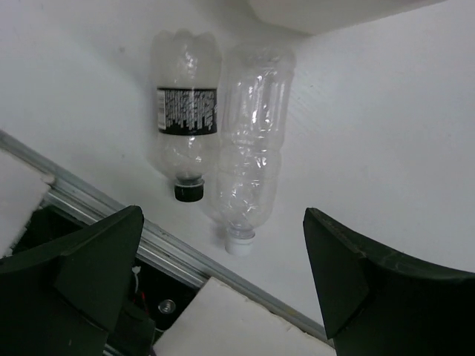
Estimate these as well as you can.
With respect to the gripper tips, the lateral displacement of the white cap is 1.0 centimeters to the right.
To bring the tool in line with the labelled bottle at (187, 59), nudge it left.
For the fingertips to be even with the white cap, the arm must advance 6.1 centimeters.
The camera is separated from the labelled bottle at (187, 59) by 24.5 centimeters.
